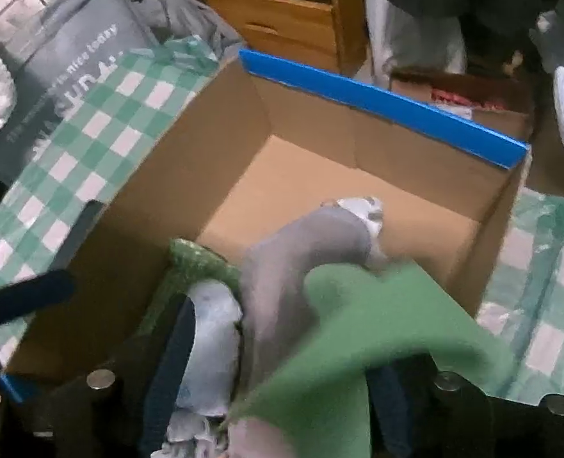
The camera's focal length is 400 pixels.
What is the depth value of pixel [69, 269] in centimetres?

Approx. 23.8 cm

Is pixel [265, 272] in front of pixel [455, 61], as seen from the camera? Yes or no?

Yes

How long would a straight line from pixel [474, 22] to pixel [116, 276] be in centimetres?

Approx. 76.9 cm

